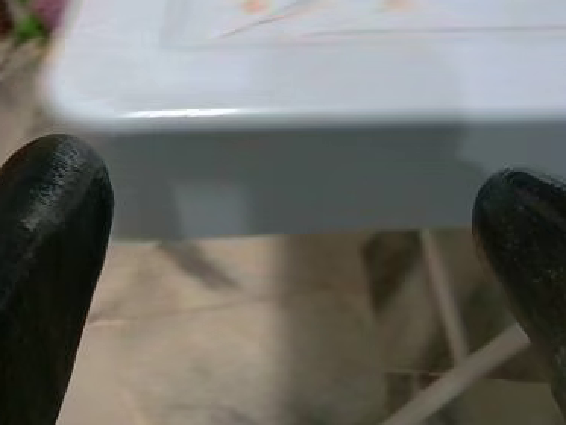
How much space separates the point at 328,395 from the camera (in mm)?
882

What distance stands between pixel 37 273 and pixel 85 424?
0.874 meters

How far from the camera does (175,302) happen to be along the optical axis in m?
0.970

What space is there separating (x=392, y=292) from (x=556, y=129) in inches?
33.52

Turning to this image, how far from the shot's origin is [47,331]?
0.072 meters

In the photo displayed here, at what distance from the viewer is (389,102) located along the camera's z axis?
14.4 centimetres

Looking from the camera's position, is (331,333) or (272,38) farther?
(331,333)

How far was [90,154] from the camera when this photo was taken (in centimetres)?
9.3

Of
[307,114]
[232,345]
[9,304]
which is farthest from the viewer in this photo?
[232,345]

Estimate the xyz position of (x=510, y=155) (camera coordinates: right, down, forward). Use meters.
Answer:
(0.056, -0.014, 0.151)

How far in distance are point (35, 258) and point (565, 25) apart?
15.4cm

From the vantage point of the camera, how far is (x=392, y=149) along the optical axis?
5.87 inches

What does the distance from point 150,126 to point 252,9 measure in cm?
5.1

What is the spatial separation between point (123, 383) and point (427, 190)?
0.818m

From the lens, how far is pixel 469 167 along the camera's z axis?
0.154 meters

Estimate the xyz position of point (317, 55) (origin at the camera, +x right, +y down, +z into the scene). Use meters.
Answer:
(0.009, -0.041, 0.157)

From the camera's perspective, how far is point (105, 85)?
0.491ft

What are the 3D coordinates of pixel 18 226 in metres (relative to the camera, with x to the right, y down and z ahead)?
(-0.030, 0.002, 0.070)

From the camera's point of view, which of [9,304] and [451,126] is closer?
[9,304]

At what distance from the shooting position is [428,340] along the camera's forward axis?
928 mm

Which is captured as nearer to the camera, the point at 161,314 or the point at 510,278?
the point at 510,278

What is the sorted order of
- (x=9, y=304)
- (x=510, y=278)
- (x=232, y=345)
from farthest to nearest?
(x=232, y=345)
(x=510, y=278)
(x=9, y=304)

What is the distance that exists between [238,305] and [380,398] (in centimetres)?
24.8
